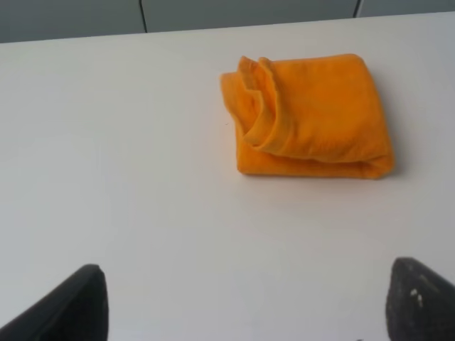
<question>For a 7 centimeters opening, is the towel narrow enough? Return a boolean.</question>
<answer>false</answer>
